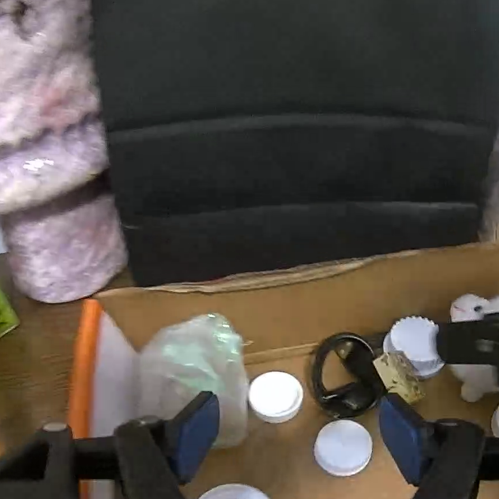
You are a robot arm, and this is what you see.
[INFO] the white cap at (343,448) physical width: 3.1 cm
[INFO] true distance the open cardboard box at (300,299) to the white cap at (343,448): 8.1 cm
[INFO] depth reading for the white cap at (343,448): 20.6 cm
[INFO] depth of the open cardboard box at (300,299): 23.0 cm
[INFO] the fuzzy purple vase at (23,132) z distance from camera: 19.2 cm
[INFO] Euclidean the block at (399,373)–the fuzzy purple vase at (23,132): 25.1 cm
